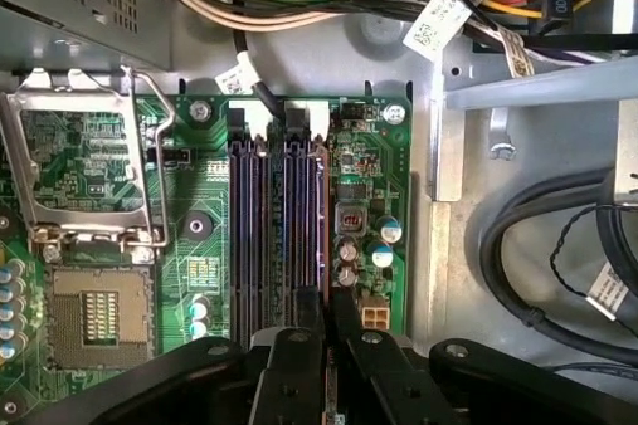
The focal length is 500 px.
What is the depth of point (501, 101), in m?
0.135
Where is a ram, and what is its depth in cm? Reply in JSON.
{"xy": [324, 216], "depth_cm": 17.9}
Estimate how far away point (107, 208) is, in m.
0.187
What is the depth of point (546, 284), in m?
0.206
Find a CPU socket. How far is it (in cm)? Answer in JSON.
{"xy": [93, 318], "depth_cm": 19.2}
